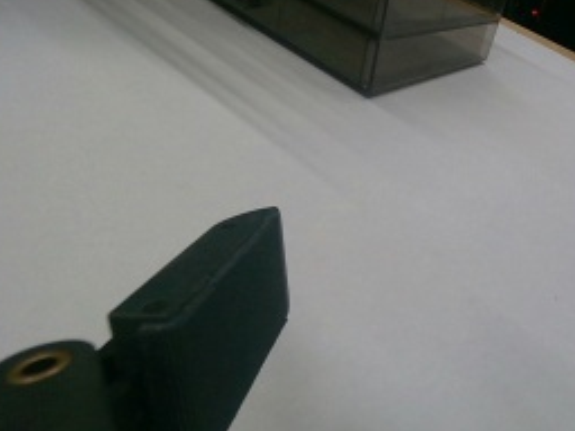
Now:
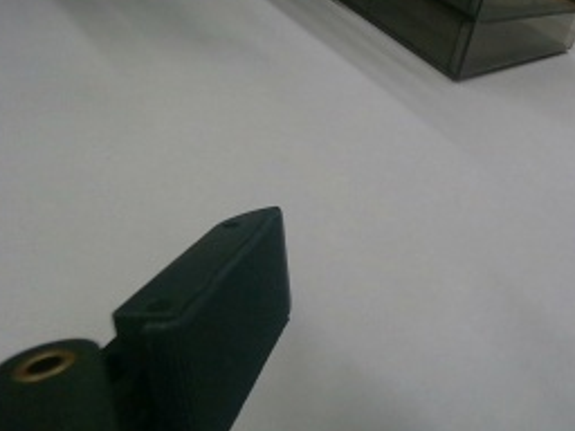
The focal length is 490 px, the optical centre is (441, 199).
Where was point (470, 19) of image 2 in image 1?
[375, 36]
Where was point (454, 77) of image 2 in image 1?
[366, 93]
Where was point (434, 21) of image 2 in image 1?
[342, 39]
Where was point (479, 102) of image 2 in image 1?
[393, 116]
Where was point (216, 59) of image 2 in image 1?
[109, 89]
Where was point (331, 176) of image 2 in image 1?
[230, 201]
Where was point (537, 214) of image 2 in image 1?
[448, 223]
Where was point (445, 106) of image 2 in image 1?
[357, 123]
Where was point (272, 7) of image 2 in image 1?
[176, 33]
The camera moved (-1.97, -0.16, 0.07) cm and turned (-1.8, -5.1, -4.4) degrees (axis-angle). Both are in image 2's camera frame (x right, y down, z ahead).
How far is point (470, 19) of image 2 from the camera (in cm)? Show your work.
Same point in image 1: (375, 36)
Lens distortion: small
Corrected for the turn = (375, 36) rotated by (1.8, 5.1, 4.4) degrees = (432, 17)
Shift in x = 432 - 470 = -38 px
Pixels from centre = 432 - 441 = -9 px
Depth = (focal length * move right - pixels from centre * move ahead) / shift = (490 * (-1.97) - (-9) * 0.07) / (-38) = (-965.3 - (-0.63)) / (-38) = -964.67 / (-38) = 25.4 cm
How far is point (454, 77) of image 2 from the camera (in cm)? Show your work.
Same point in image 1: (366, 93)
Lens distortion: small
Corrected for the turn = (366, 93) rotated by (1.8, 5.1, 4.4) degrees = (419, 74)
Shift in x = 419 - 454 = -35 px
Pixels from centre = 419 - 441 = -22 px
Depth = (focal length * move right - pixels from centre * move ahead) / shift = (490 * (-1.97) - (-22) * 0.07) / (-35) = (-965.3 - (-1.54)) / (-35) = -963.76 / (-35) = 27.5 cm
